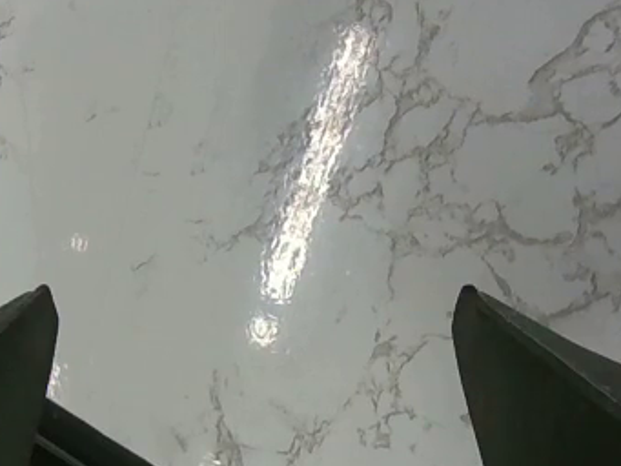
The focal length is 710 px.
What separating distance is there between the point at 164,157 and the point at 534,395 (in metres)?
0.187

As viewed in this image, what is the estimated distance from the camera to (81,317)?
29.2cm

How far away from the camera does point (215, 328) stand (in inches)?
10.57

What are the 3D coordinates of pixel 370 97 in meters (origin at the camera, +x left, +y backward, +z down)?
(-0.019, -0.233, -0.044)

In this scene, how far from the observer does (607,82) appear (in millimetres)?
207

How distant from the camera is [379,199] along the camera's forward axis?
0.237 m

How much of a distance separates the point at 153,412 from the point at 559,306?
0.161 meters

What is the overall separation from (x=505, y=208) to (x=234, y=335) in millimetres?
108

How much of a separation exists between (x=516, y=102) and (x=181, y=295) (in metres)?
0.139

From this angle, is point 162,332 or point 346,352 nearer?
point 346,352

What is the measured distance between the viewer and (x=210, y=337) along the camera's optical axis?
27.0 centimetres

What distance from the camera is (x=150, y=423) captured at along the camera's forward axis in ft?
0.943

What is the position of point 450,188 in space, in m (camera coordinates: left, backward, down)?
(-0.044, -0.228, -0.014)

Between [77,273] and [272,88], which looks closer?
[272,88]

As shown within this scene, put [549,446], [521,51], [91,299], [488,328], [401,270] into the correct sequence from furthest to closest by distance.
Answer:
1. [91,299]
2. [401,270]
3. [521,51]
4. [488,328]
5. [549,446]

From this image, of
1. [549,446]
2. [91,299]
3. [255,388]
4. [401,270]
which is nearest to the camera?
[549,446]

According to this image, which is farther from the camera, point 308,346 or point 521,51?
point 308,346

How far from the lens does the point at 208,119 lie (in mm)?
256

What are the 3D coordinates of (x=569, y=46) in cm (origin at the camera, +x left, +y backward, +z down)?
(-7.4, -20.9, -5.4)

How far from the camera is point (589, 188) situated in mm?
213

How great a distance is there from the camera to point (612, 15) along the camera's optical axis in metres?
0.203

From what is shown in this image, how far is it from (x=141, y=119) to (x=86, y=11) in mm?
48

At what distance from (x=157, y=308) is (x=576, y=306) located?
151mm
